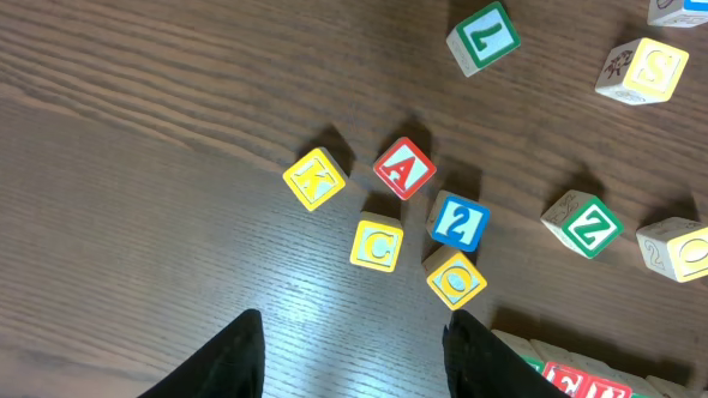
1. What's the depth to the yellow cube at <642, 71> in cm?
23.0
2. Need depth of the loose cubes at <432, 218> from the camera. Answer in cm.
26.1
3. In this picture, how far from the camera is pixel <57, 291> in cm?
29.9
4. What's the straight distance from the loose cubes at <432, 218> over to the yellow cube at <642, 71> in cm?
15.2
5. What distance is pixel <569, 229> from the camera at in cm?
24.6
